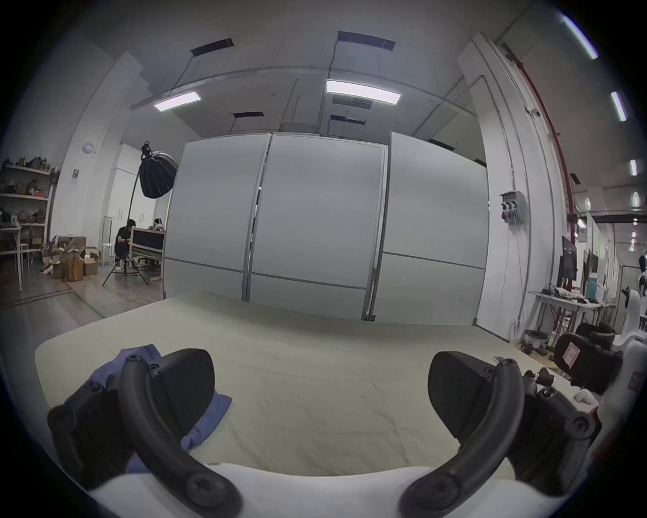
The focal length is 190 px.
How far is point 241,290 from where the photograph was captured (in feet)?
4.944

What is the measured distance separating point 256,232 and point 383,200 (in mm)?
1077

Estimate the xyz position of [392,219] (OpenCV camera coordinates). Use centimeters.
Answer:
(55.8, -32.1, 148.1)

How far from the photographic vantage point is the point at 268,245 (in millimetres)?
1503

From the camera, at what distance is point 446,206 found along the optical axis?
1.483 m

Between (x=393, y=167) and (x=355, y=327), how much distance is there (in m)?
1.323

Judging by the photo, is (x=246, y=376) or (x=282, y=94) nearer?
(x=246, y=376)

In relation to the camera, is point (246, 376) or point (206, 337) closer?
point (246, 376)

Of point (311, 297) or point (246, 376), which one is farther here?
point (311, 297)

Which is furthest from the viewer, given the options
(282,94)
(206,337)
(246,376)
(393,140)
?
(282,94)

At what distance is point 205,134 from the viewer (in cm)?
656.9

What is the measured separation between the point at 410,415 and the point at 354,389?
0.606ft

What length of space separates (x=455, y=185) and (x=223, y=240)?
85.71 inches

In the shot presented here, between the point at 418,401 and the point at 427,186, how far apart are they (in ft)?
5.347

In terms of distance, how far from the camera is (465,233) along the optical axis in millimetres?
1495

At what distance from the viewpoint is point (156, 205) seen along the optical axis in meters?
4.926

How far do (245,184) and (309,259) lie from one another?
2.756ft

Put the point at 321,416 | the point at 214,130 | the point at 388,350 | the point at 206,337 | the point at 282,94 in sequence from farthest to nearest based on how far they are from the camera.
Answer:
1. the point at 214,130
2. the point at 282,94
3. the point at 388,350
4. the point at 206,337
5. the point at 321,416

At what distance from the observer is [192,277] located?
150.3cm

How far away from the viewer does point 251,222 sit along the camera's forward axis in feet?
4.873

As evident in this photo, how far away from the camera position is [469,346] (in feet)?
2.505

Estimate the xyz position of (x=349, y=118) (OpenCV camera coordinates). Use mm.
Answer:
(908, -4953, 5610)

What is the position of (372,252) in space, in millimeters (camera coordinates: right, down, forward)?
(395, -50, 1507)
